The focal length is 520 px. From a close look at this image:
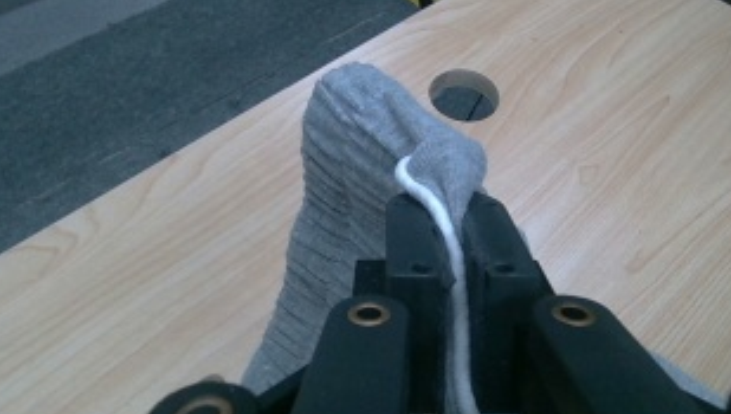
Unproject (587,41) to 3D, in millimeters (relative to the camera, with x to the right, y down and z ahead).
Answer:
(172, -128, 387)

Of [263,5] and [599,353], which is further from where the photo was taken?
[263,5]

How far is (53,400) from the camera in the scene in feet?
0.829

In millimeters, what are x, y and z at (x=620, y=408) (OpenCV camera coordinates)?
(27, 21, 53)

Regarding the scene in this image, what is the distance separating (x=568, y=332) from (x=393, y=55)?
13.25 inches

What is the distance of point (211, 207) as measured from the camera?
0.309 metres

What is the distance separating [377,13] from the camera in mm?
1299

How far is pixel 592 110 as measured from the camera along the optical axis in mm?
351

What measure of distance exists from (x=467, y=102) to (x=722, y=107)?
18.5cm

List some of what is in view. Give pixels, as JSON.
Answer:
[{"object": "white drawstring", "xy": [438, 214]}, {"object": "garment", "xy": [360, 157]}]

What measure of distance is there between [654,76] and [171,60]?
109.5 centimetres

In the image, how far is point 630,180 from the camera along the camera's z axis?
12.60 inches

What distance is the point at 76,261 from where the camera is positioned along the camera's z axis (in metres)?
0.291

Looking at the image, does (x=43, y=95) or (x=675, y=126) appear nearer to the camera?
(x=675, y=126)

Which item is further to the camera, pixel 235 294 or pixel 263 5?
pixel 263 5

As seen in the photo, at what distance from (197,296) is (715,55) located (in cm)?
40.9

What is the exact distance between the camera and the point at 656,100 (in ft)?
1.168

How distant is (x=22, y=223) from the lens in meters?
0.986
